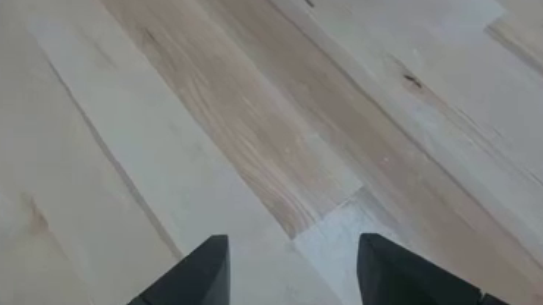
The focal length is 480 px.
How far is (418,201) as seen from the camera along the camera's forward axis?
0.223 metres

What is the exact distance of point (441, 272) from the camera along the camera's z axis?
8.5 centimetres

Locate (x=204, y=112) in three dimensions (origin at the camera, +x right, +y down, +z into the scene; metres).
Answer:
(-0.035, -0.021, 0.246)

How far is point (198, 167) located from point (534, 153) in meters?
0.162

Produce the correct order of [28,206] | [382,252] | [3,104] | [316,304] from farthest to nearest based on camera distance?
[3,104]
[28,206]
[316,304]
[382,252]

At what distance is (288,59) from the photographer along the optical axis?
26.0 cm

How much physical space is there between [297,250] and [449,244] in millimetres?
68

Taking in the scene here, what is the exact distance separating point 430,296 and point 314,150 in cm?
16.4

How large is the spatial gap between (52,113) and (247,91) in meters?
0.104

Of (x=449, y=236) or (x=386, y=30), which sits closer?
(x=449, y=236)

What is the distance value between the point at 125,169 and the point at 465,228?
162mm

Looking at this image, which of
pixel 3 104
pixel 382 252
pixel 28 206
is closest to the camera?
pixel 382 252

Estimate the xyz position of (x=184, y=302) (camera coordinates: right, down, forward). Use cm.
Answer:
(-1.3, 2.3, 7.0)

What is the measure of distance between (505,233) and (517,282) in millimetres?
22

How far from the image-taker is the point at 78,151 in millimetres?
237

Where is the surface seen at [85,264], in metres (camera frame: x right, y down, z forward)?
(-0.085, 0.051, 0.212)

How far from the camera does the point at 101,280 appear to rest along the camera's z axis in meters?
0.209

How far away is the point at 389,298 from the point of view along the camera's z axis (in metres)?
0.087

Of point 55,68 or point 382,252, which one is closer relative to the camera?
point 382,252

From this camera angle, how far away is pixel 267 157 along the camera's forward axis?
23.4 cm

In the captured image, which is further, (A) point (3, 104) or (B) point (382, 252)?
(A) point (3, 104)

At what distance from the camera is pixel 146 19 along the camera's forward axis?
0.897 ft

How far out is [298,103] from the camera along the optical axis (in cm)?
24.8
